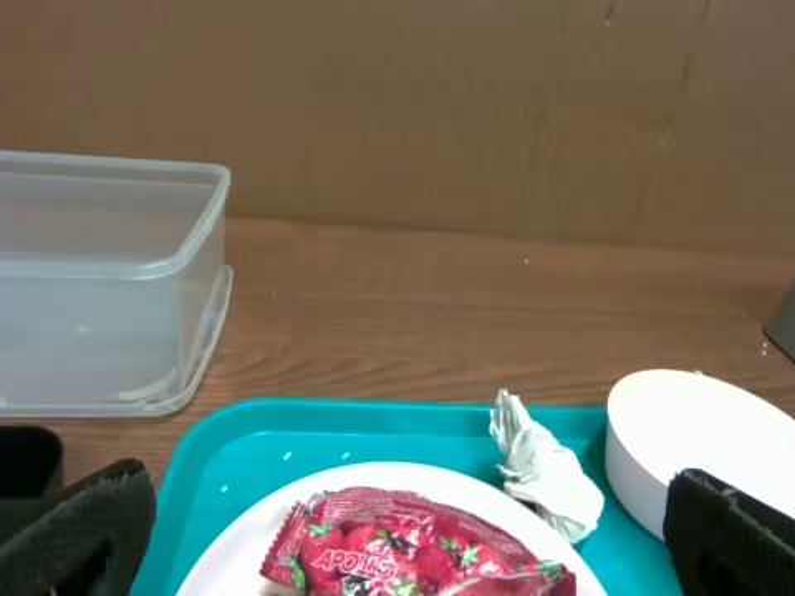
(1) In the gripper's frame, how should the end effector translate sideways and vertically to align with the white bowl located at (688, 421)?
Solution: Right by 7 inches and down by 6 inches.
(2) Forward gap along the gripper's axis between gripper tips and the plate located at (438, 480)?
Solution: Approx. 6 inches.
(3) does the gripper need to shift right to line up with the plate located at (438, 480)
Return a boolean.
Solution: True
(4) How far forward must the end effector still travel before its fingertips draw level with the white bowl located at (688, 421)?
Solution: Approx. 8 inches.
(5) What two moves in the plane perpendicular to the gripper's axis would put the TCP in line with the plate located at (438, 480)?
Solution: Right by 1 inch and down by 5 inches.
